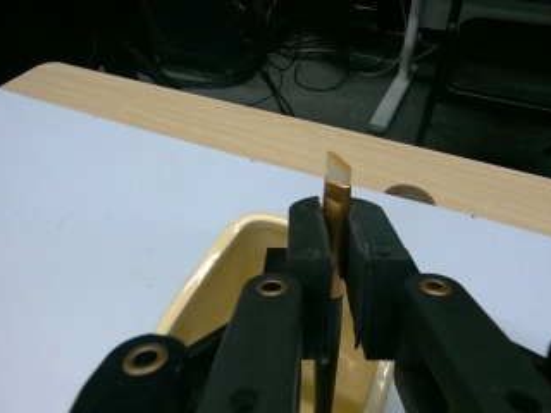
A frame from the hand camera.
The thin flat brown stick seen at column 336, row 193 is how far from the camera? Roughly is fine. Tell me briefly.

Roughly 10 cm.

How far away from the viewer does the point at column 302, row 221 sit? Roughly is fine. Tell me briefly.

9 cm from the camera.

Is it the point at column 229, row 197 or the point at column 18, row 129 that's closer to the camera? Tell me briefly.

Should be the point at column 229, row 197.

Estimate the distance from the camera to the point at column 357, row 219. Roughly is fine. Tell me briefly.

Roughly 9 cm.

